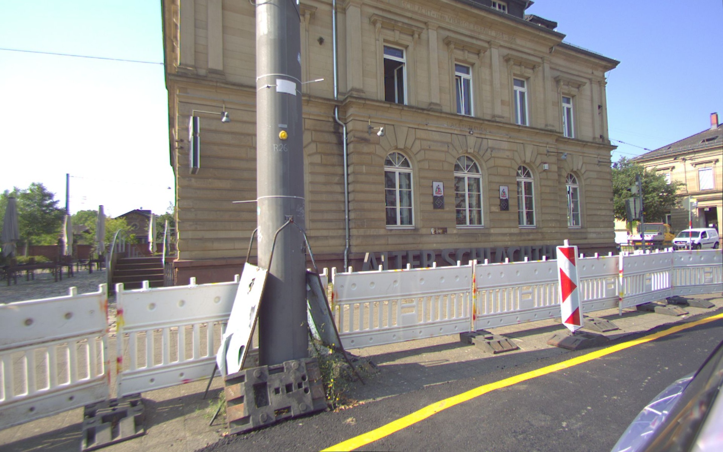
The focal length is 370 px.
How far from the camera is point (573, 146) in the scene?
18317 millimetres

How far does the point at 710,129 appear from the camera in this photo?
4039 cm

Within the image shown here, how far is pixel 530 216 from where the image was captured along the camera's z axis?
1695 centimetres

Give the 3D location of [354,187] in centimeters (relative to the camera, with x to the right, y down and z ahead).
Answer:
(-6, -109, 1236)

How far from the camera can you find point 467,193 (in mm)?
14877

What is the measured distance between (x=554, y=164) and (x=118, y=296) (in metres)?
17.3

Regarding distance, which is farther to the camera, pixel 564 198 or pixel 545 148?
pixel 564 198

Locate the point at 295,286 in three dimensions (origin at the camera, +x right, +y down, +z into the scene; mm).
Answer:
(-1724, 1757, 10614)

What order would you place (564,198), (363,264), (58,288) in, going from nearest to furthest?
(363,264) < (58,288) < (564,198)

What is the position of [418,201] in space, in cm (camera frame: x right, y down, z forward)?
(226, -70, 1361)

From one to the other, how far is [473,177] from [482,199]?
1070mm

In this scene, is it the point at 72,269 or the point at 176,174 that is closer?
the point at 176,174

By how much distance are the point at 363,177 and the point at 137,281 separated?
23.9ft

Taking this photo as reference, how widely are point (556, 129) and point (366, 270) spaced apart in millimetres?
11405

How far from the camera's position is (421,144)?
44.9 ft

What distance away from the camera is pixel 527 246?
1547 centimetres

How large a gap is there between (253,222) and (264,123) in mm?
8216

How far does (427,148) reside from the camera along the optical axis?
1382cm

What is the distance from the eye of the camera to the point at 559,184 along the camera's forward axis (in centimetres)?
1696

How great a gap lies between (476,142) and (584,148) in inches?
301

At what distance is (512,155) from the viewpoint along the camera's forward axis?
1579cm

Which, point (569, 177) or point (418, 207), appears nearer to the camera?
point (418, 207)

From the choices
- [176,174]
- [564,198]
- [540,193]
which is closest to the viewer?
[176,174]
